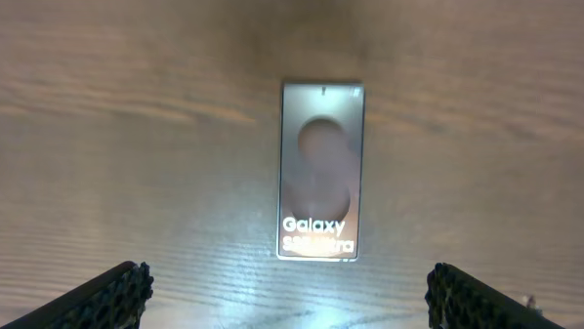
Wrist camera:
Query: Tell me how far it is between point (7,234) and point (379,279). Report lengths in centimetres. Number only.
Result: 36.3
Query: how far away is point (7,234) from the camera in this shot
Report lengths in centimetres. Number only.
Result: 29.7
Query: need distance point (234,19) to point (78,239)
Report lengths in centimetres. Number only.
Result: 25.8
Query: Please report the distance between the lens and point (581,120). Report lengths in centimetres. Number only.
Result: 31.3
